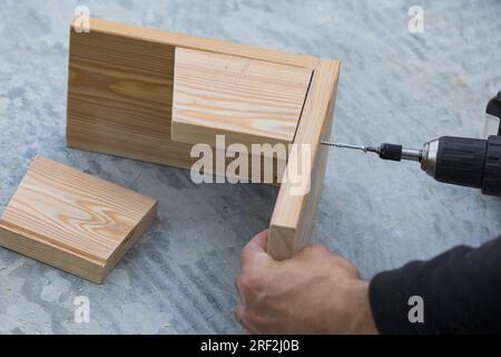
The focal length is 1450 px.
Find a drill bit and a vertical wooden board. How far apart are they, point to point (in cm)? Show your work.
Drill bit: at (354, 146), depth: about 136.2 cm
Vertical wooden board: at (136, 89), depth: about 142.9 cm
Difference across the image: about 21.8 cm
Depth difference = 142.9 - 136.2 = 6.7 cm
Straight-line distance = sqrt(difference across the image^2 + depth difference^2) = sqrt(21.8^2 + 6.7^2) = 22.8 cm
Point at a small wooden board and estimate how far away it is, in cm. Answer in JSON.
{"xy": [235, 99], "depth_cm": 134.6}
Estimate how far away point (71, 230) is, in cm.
135.6
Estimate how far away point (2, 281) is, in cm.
132.6
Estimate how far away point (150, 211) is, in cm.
139.0
